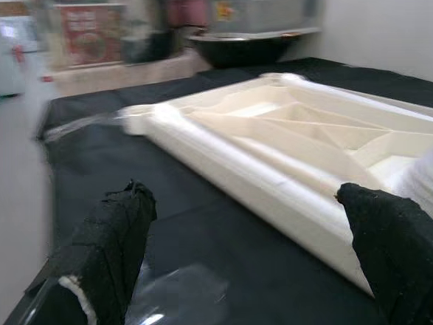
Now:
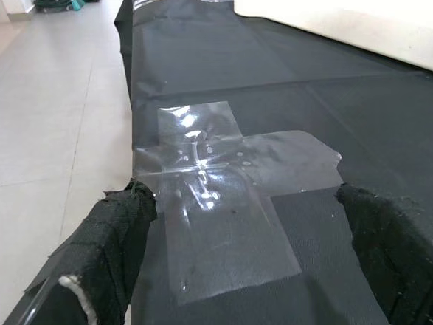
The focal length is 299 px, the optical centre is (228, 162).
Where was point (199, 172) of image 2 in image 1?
hidden
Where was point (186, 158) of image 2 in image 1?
hidden
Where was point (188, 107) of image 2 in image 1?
hidden
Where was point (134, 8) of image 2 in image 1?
[51, 138]
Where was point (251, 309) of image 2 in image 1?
out of view
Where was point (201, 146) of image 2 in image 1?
hidden
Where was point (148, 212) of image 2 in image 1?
on the gripper
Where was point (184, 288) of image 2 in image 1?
out of view
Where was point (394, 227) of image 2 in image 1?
on the gripper
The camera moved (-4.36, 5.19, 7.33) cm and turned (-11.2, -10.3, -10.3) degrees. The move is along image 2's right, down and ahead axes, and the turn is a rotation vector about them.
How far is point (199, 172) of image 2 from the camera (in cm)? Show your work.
Same point in image 1: hidden, so can't triangulate
Depth ≈ 20.1 cm
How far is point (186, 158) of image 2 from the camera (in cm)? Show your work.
Same point in image 1: hidden, so can't triangulate
Depth ≈ 21.1 cm
